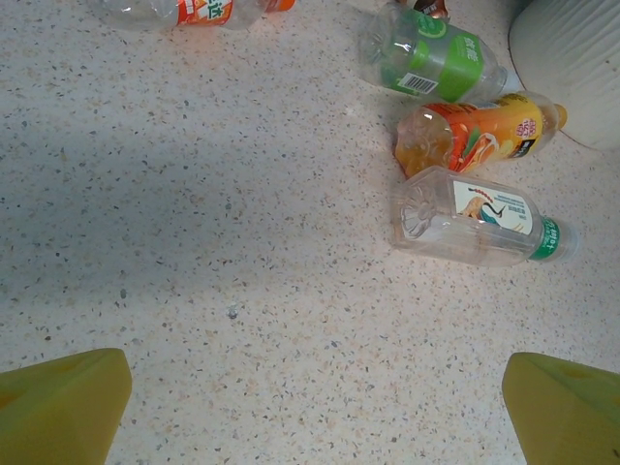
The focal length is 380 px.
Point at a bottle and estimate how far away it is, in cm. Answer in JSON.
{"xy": [450, 215], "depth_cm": 25.5}
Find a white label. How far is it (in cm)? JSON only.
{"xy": [482, 203], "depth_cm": 26.9}
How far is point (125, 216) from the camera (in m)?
0.229
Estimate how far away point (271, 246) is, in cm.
26.0
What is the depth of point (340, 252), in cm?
28.0
